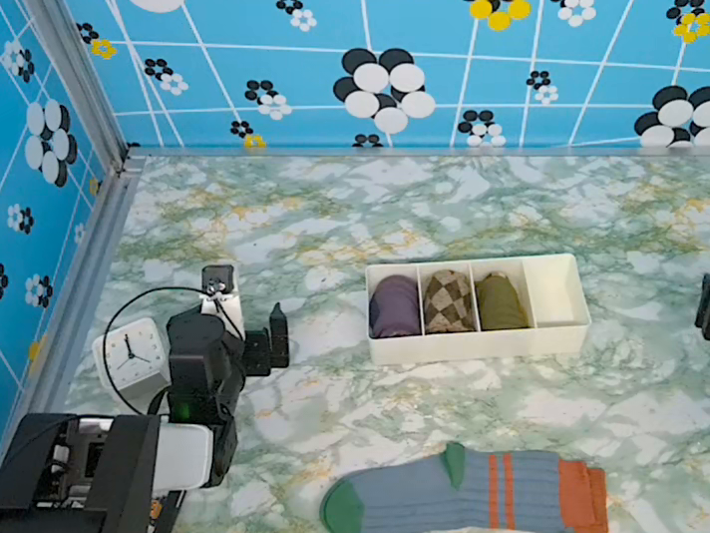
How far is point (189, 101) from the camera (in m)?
1.18
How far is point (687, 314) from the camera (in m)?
1.03
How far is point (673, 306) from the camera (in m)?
1.04
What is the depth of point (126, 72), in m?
1.14
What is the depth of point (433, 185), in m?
1.19
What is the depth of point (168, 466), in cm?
60.1
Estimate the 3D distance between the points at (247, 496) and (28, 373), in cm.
38.4
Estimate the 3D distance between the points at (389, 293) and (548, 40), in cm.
45.2
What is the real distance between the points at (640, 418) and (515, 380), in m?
0.16
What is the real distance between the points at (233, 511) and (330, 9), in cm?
68.6
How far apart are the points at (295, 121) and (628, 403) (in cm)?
67.7
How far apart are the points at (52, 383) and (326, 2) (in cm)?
64.8
